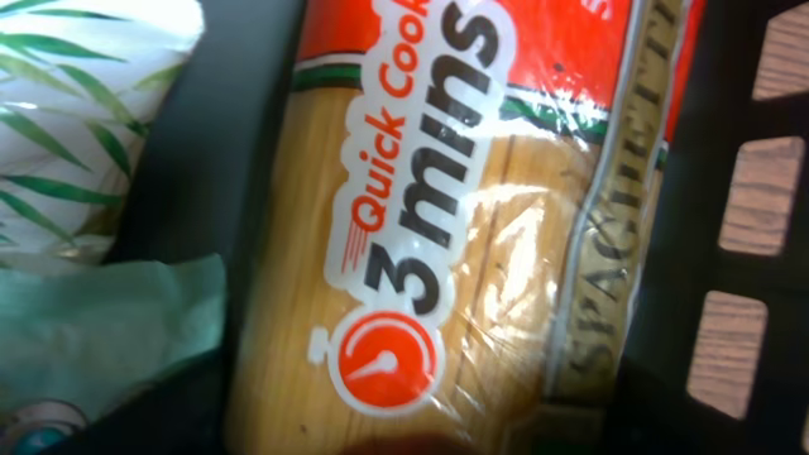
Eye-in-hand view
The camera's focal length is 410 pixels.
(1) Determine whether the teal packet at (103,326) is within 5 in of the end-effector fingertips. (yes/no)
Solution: yes
